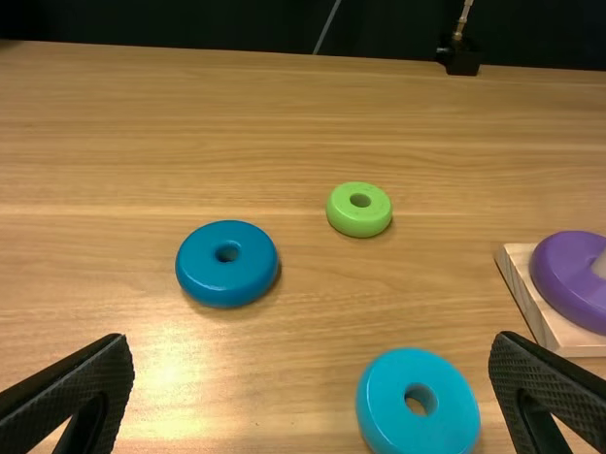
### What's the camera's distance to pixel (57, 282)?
248 mm

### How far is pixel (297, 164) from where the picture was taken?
361 mm

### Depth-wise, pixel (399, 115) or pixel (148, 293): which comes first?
Pixel (148, 293)

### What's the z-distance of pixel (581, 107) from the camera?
501 mm

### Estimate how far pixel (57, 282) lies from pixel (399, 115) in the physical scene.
377 mm

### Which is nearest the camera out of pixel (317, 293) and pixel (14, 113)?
Pixel (317, 293)

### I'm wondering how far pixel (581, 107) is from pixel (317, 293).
486 mm

